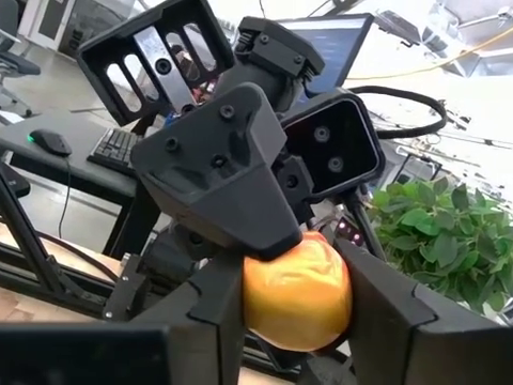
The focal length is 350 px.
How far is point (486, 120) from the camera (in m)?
3.982
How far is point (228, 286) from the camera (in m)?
0.073
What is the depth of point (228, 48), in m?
0.150
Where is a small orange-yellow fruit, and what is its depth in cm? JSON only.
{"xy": [297, 287], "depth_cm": 8.2}
